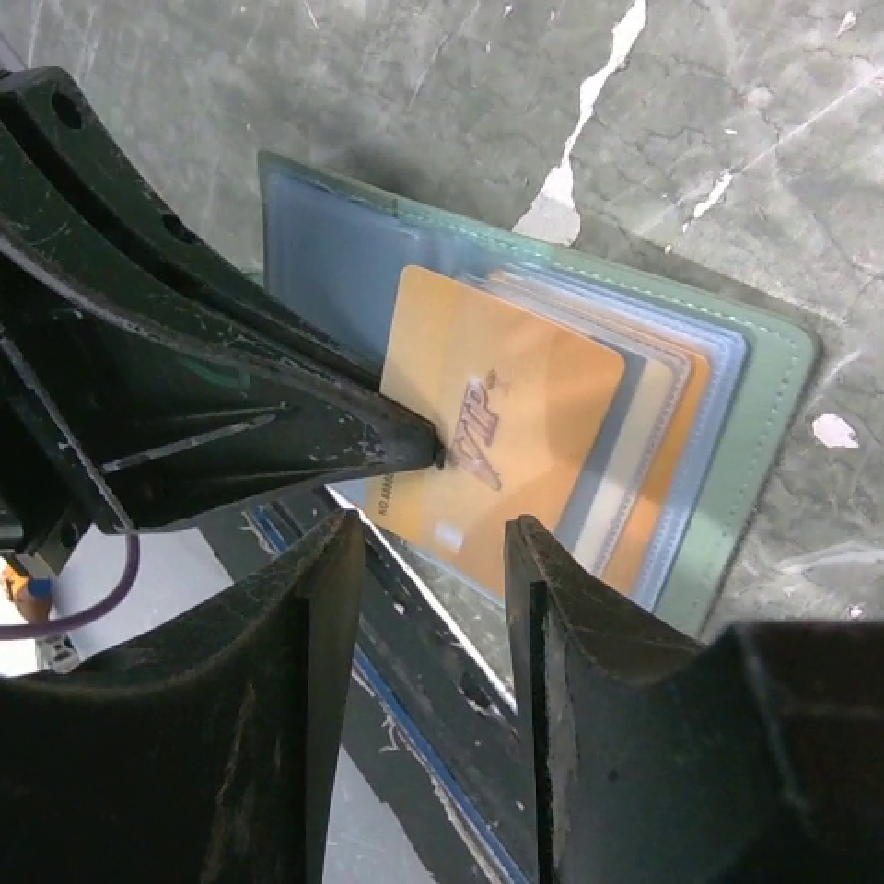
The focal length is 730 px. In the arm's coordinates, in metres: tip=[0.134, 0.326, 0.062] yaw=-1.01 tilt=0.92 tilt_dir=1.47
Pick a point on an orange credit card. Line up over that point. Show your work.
Orange credit card: at (503, 415)
Going straight down, the gripper lands at: (565, 467)
Offset right in the image ≈ -0.015 m
Offset up in the image ≈ 0.010 m
Image right, in the arm's axes = (cos(yaw), sin(yaw)) = (cos(-1.01), sin(-1.01)) = (0.532, -0.847)
Image up, in the arm's axes = (-sin(yaw), cos(yaw)) = (0.847, 0.532)
Move = offset right × image right + offset up × image up = -0.015 × (0.532, -0.847) + 0.010 × (0.847, 0.532) = (0.000, 0.018) m
Goal = tip + move = (0.134, 0.326) + (0.000, 0.018) = (0.134, 0.344) m
Distance to move = √(0.000² + 0.018²) = 0.018 m
Lined up before moving (within 0.02 m)? 0.018 < 0.02, so yes
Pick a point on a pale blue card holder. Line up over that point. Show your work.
Pale blue card holder: at (328, 277)
Going straight down, the gripper lands at: (565, 467)
Offset right in the image ≈ -0.068 m
Offset up in the image ≈ 0.039 m
Image right, in the arm's axes = (cos(yaw), sin(yaw)) = (cos(-1.01), sin(-1.01)) = (0.532, -0.847)
Image up, in the arm's axes = (-sin(yaw), cos(yaw)) = (0.847, 0.532)
Move = offset right × image right + offset up × image up = -0.068 × (0.532, -0.847) + 0.039 × (0.847, 0.532) = (-0.003, 0.078) m
Goal = tip + move = (0.134, 0.326) + (-0.003, 0.078) = (0.131, 0.404) m
Distance to move = √((-0.003)² + 0.078²) = 0.078 m
Lined up before moving (within 0.02 m)? 0.078 ≥ 0.02, so no
